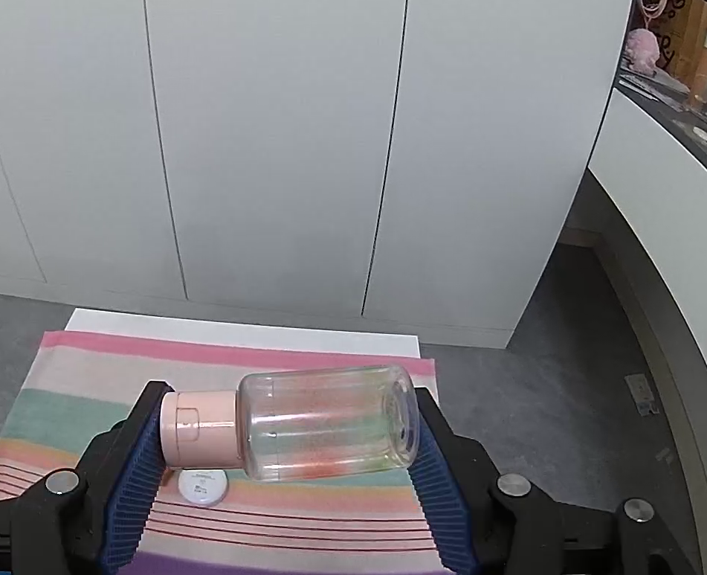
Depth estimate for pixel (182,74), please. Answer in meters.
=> 0.760 m
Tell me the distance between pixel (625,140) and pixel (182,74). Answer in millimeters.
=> 853 mm
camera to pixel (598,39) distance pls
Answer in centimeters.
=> 69.3 cm
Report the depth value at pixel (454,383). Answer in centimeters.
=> 119.7 cm
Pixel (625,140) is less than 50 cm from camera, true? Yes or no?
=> no
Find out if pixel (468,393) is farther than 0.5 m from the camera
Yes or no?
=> yes
